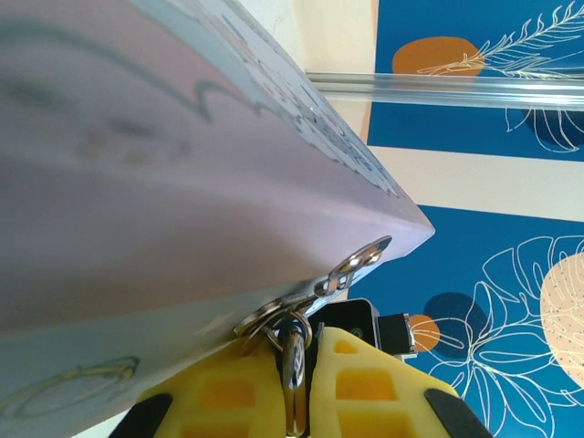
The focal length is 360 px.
[INFO] Euclidean the key @ (293, 360)–the metal clasp @ (357, 265): 1.6 in.
[INFO] Euclidean distance the point at (161, 411) to the point at (350, 26): 25.4 in.
[INFO] camera distance difference the point at (490, 104) vs the key @ (293, 360): 24.4 in.
[INFO] farthest of the metal clasp @ (357, 265) and the point at (278, 153): The metal clasp @ (357, 265).
[INFO] far object the point at (220, 318) vs the point at (446, 164): The point at (446, 164).
[INFO] est. distance the point at (446, 164) to the point at (278, 153): 27.1 in.
[INFO] camera-to-point at (110, 369) distance: 2.8 in.
[INFO] the point at (161, 411) camera depth: 2.2 in.
